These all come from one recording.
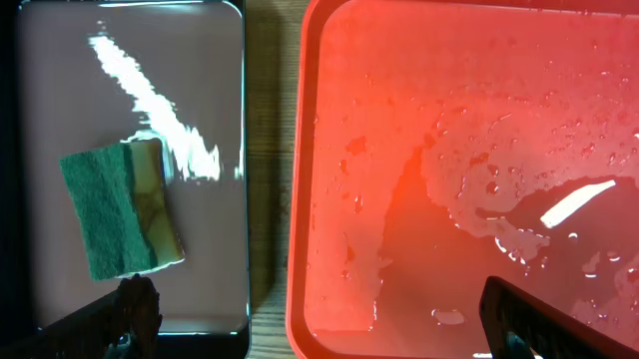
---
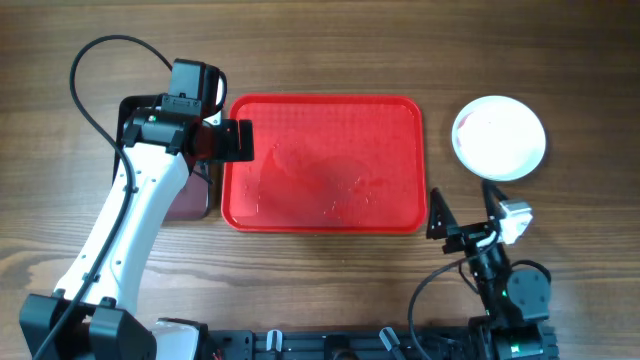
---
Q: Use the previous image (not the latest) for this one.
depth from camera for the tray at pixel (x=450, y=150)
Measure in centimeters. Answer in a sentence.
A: That's 24.3cm.
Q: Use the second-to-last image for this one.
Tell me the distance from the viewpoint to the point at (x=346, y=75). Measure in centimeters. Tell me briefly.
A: 23.8cm or so.
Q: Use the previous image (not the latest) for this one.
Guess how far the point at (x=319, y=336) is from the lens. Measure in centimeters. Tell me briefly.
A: Around 25.2cm.
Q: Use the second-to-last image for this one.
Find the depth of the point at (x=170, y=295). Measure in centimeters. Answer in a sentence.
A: The point at (x=170, y=295) sits about 24.7cm away.
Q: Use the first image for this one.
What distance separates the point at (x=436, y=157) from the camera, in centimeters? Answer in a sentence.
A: I'd say 24.4cm.
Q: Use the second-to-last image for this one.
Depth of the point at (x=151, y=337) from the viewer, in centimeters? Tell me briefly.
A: Close to 9.1cm.
